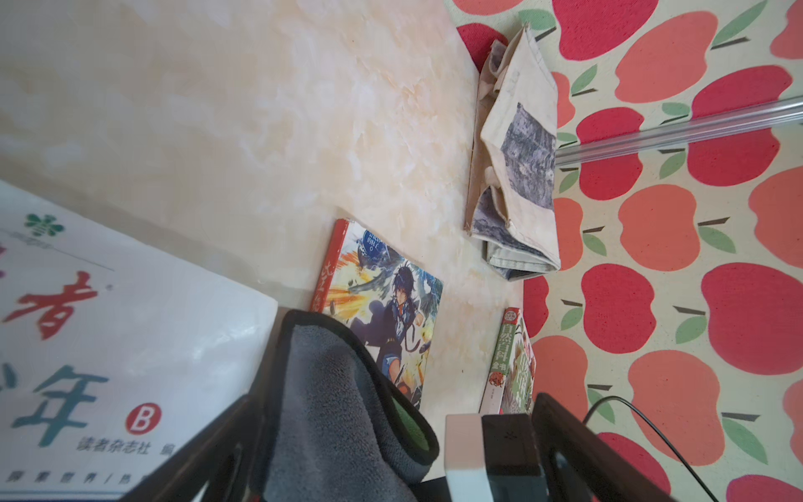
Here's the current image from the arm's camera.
[request] Is the book seen at (374, 291) located at the right of the gripper, in this picture?
A. Yes
B. No
[reply] B.
[request] Is my end effector aligned on the grey cloth seen at (355, 443) inside 50 mm?
A. No
B. Yes
[reply] A.
[request] Along the gripper's pointing direction, would the grey cloth seen at (355, 443) lie beyond a 20 mm advance?
A. No
B. Yes
[reply] B.
[request] The book seen at (374, 291) is how far from the camera?
A. 113 mm
B. 244 mm
C. 523 mm
D. 53 mm
[reply] B.
